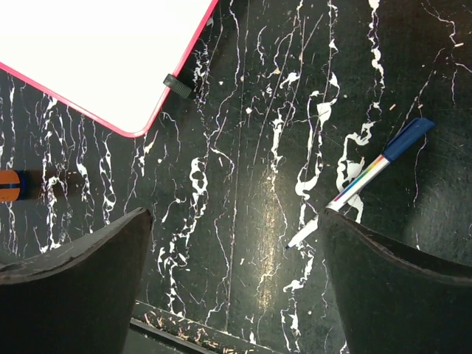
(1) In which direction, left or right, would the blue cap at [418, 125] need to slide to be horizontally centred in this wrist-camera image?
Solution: Left
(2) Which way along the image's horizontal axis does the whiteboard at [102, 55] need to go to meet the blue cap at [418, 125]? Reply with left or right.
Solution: Right
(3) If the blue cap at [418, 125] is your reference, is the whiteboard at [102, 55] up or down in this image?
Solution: Up
